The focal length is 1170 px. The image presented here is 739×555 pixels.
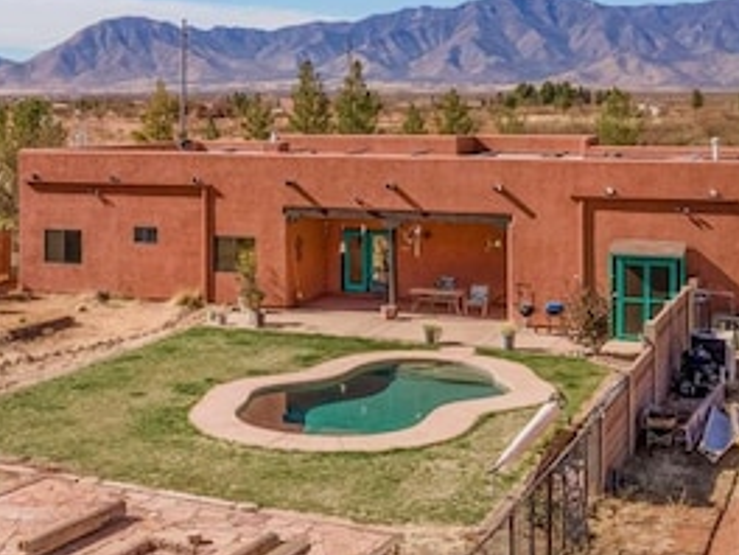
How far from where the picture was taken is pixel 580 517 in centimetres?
1587

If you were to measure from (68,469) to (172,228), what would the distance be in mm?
15501

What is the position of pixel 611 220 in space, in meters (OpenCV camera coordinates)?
(5.90, -1.43, 29.26)

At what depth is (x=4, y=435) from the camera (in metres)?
19.9

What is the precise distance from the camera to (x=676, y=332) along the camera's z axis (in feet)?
78.3

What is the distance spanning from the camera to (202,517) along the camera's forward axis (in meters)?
16.2

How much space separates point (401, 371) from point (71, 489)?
32.9 feet

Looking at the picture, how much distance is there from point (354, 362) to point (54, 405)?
6.73 m

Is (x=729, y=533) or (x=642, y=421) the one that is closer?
(x=729, y=533)

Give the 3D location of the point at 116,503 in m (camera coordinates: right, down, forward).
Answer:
(-3.54, 3.14, 16.34)

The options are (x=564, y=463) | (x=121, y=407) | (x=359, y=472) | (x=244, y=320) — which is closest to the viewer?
(x=564, y=463)

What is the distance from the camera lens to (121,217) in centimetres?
3343

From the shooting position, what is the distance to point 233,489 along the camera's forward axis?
57.1 feet

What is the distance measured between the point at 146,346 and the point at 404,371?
621 centimetres

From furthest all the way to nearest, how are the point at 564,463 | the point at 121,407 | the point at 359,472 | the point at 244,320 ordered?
1. the point at 244,320
2. the point at 121,407
3. the point at 359,472
4. the point at 564,463

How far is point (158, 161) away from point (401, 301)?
7.93m

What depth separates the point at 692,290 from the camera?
1016 inches

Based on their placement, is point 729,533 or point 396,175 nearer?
point 729,533

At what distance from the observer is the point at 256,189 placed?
3201 centimetres

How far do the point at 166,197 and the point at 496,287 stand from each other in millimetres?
9558

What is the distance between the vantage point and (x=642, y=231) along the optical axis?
28.9m

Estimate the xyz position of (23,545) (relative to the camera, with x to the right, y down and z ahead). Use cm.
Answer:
(-433, 334, 1459)
